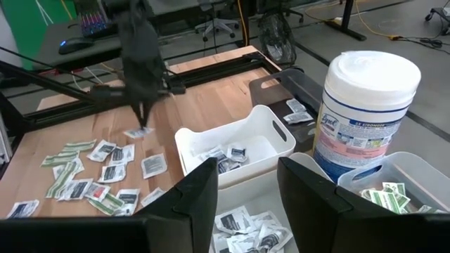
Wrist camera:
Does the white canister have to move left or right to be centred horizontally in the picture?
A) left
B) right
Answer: A) left
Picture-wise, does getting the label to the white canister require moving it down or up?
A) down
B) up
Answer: B) up
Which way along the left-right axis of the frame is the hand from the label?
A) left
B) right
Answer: A) left
